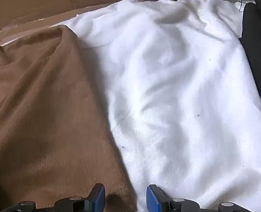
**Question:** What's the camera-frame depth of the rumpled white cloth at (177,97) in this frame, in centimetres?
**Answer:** 17.6

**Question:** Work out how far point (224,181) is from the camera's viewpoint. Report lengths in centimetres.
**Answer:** 12.9

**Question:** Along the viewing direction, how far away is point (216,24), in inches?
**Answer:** 8.1

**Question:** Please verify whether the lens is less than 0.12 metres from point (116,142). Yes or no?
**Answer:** No.

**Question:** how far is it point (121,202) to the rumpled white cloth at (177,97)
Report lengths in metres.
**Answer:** 0.090

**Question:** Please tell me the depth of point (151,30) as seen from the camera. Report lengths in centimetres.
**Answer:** 21.4

